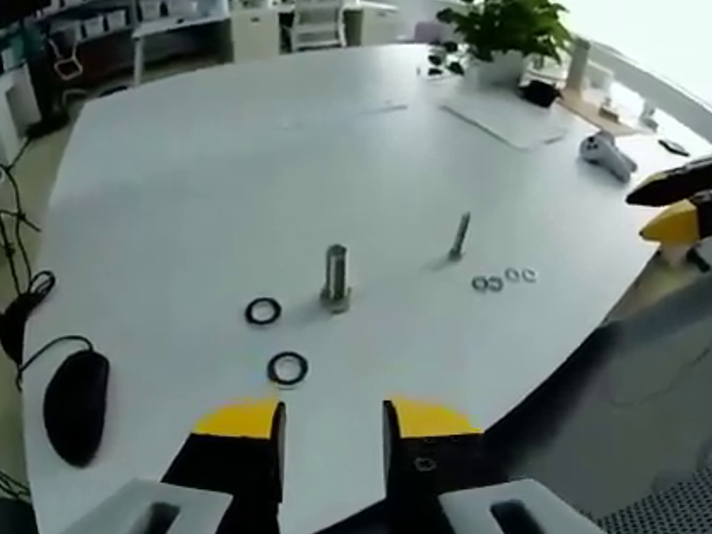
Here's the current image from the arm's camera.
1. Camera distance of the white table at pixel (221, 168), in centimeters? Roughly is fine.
approx. 53 centimeters
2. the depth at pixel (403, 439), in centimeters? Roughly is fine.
approx. 8 centimeters
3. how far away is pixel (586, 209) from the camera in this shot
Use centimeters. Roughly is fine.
approx. 51 centimeters
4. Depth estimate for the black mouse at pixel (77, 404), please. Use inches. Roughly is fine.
approx. 9 inches
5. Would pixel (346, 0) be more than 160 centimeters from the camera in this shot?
yep
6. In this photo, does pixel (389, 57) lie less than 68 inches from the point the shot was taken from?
yep
